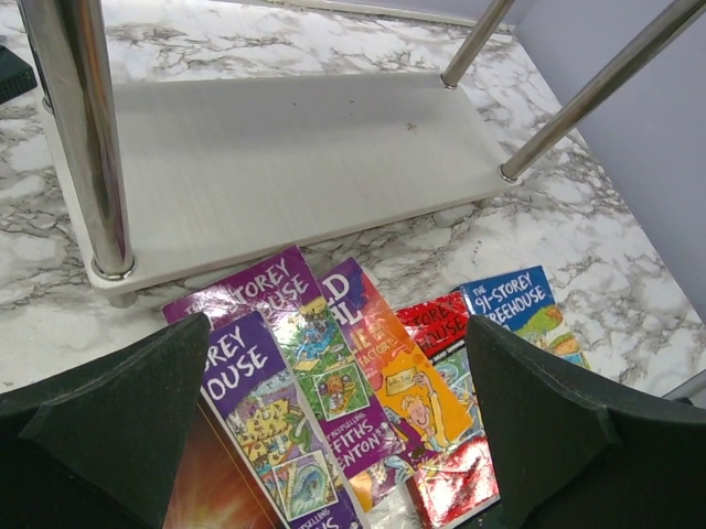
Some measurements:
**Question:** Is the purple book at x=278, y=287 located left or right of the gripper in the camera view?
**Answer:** left

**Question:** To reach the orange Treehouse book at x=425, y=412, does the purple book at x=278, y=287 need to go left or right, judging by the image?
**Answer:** right

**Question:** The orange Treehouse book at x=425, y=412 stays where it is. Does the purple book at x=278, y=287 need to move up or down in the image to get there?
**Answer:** down

